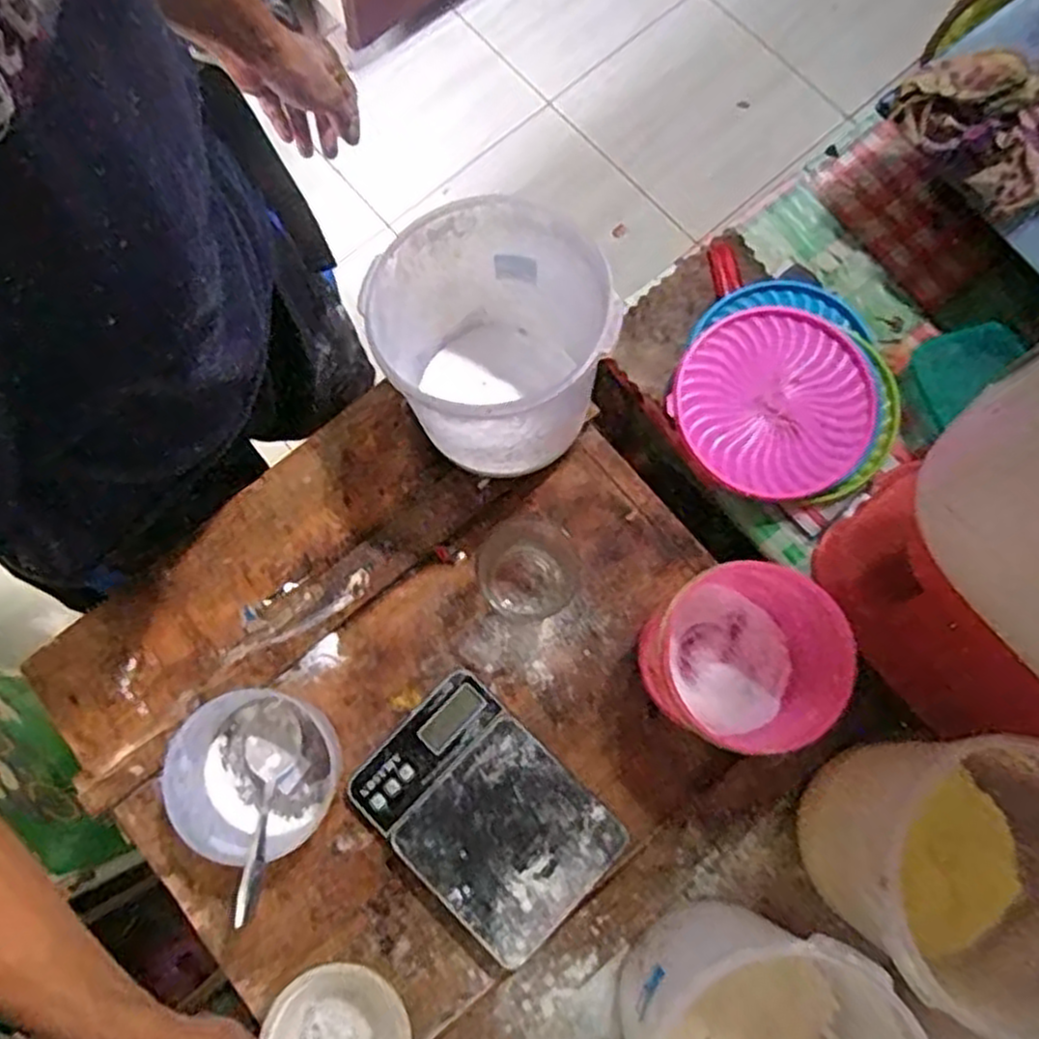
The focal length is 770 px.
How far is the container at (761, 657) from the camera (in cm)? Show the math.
Edges: (638, 660), (859, 660)
Actual span ≈ 15.8 cm
Apparent span = 859 − 638 = 221 px
Distance = focal length × actual span ÷ apparent span = 770 × 15.8 ÷ 221 = 55.0 cm
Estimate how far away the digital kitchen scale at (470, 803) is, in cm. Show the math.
Edges: (397, 728), (577, 906)
Actual span ≈ 18.7 cm
Apparent span = √((577 − 397)² + (906 − 728)²) = 253 px
Distance = focal length × actual span ÷ apparent span = 770 × 18.7 ÷ 253 = 56.9 cm
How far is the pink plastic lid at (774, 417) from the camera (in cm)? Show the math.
Edges: (667, 404), (881, 404)
Actual span ≈ 17.5 cm
Apparent span = 881 − 667 = 214 px
Distance = focal length × actual span ÷ apparent span = 770 × 17.5 ÷ 214 = 63.0 cm
